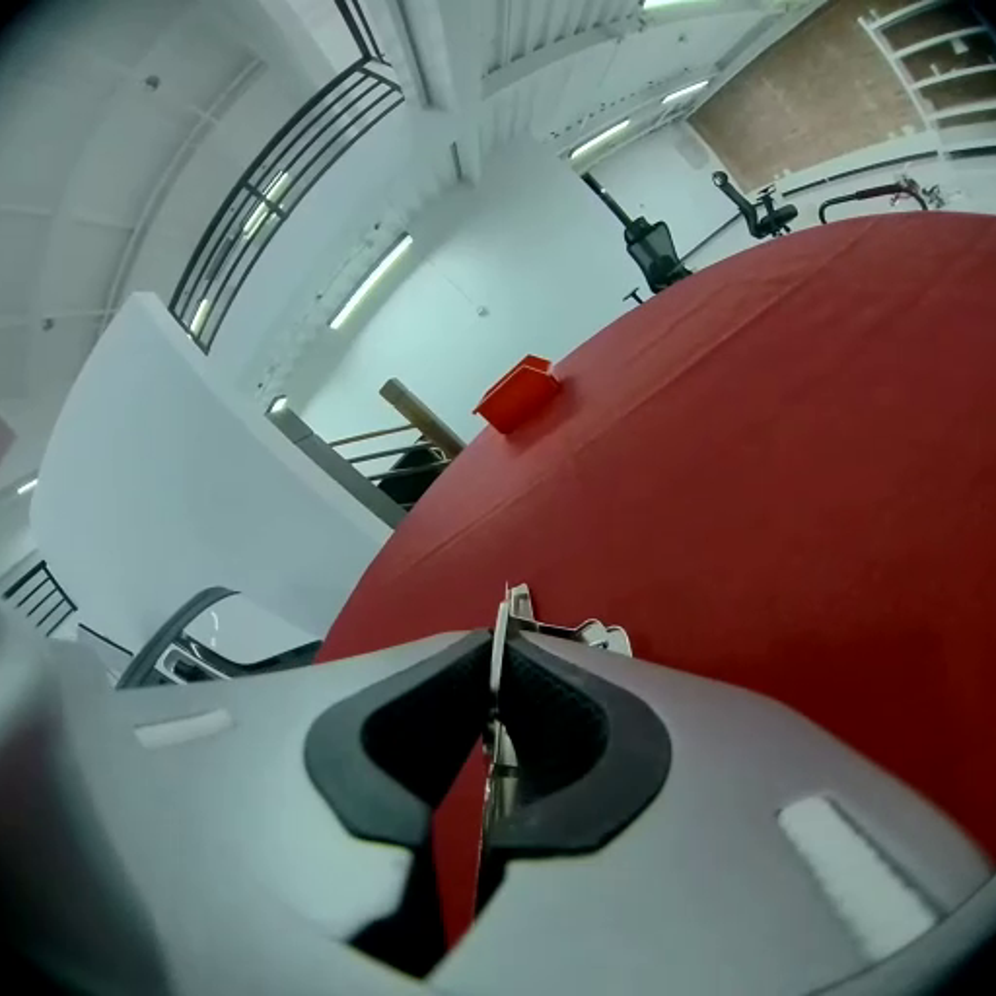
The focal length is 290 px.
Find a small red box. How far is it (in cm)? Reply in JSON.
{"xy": [530, 386], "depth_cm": 44.6}
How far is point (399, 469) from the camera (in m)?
2.474
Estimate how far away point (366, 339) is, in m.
3.102
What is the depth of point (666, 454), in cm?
18.7
